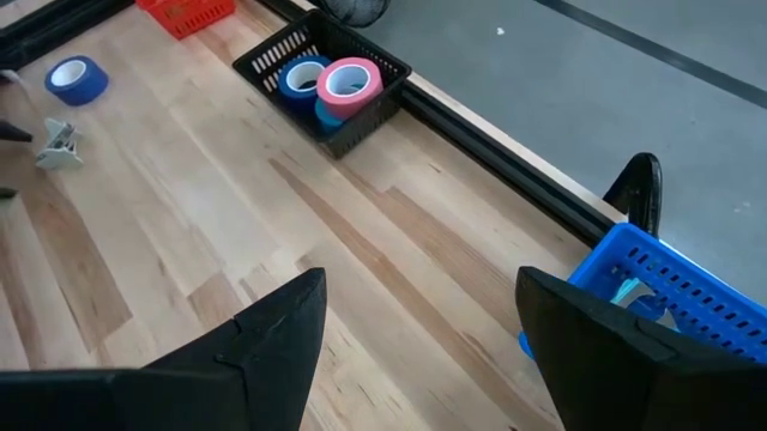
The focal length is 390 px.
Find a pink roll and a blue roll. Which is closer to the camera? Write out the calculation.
Pink roll: at (350, 84), depth ≈ 38.4 cm
Blue roll: at (76, 79), depth ≈ 46.1 cm
Depths: 38.4 < 46.1
Answer: pink roll
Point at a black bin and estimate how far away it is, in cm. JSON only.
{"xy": [315, 36], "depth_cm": 43.2}
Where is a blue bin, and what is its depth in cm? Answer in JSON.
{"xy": [720, 317], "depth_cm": 24.3}
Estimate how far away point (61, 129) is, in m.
0.427
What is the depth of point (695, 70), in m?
1.442
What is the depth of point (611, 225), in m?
0.298
